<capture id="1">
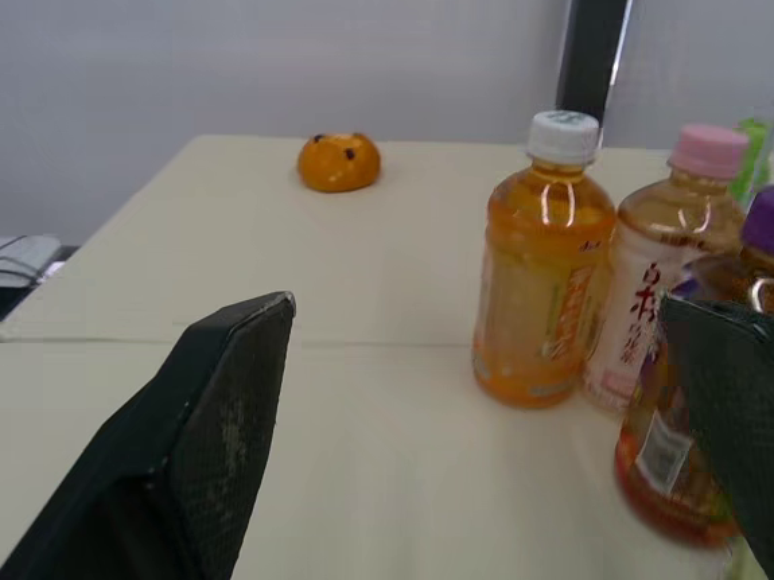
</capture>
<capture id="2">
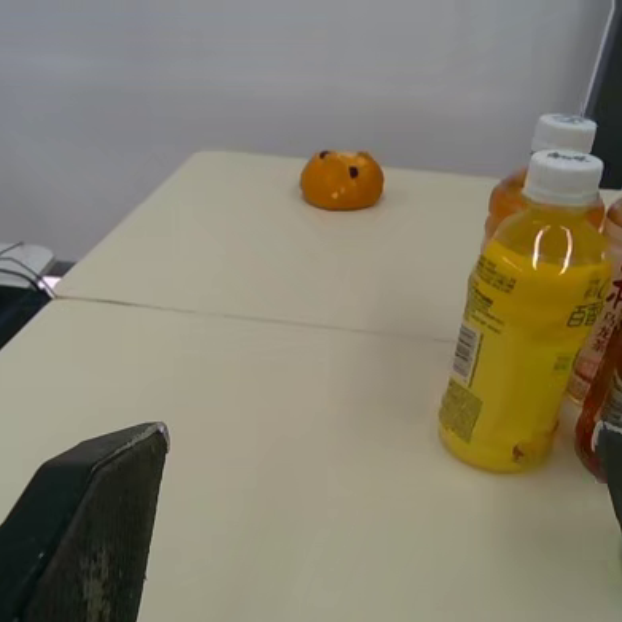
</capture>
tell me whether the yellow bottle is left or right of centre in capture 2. right
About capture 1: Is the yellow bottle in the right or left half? right
